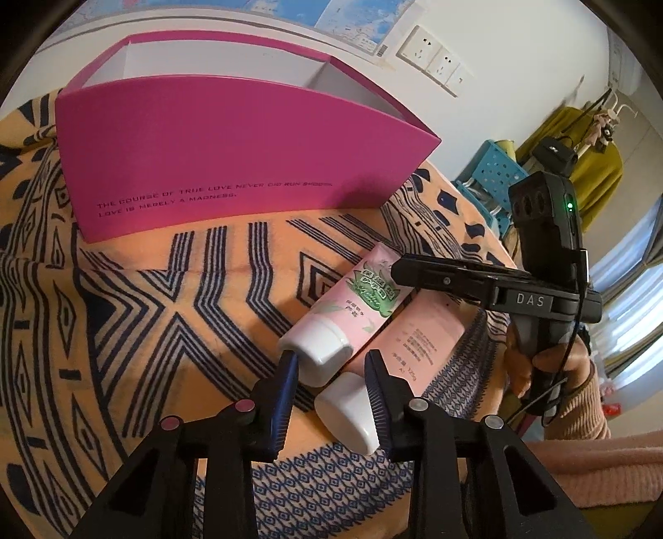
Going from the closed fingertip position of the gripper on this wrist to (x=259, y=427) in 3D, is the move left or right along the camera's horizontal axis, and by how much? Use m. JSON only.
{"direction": "left", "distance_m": 0.023}

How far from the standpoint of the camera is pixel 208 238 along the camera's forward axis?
15.6 cm

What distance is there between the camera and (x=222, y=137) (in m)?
0.11

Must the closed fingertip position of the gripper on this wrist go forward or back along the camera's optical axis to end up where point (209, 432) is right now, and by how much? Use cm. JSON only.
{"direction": "back", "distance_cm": 6.7}

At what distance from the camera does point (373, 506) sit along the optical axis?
0.11 m

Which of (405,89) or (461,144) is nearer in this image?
(405,89)

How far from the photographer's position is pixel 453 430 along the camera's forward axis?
6.2 cm

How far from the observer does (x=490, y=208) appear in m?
0.77

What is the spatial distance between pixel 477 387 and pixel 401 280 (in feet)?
0.41

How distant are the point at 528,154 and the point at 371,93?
1.13 m

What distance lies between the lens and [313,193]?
0.20 meters

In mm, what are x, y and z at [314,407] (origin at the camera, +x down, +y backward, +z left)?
(64, -130, 10)

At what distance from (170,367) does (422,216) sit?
318mm

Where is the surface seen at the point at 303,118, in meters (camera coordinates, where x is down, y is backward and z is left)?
(-0.101, -0.124, 0.017)

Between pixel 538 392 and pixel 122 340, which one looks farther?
pixel 538 392

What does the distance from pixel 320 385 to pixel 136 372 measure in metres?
0.10

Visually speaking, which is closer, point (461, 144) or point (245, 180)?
point (245, 180)

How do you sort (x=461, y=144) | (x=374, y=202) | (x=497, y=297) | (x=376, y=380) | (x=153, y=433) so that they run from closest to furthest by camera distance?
1. (x=153, y=433)
2. (x=376, y=380)
3. (x=497, y=297)
4. (x=374, y=202)
5. (x=461, y=144)

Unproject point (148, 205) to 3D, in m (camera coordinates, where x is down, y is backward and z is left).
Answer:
(-0.053, -0.121, 0.113)

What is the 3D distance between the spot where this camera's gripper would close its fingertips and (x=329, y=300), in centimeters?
3.2

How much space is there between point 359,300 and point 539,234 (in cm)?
15.0

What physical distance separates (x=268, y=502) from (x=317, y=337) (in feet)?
0.30

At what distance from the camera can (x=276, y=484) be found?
98 mm

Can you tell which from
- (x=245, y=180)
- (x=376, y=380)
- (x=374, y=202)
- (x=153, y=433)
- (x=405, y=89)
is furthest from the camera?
(x=405, y=89)

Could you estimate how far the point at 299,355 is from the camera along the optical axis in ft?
0.40

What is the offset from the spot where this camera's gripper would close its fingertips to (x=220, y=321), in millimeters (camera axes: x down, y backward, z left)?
(-18, -2, 63)

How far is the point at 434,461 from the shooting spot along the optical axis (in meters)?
0.05
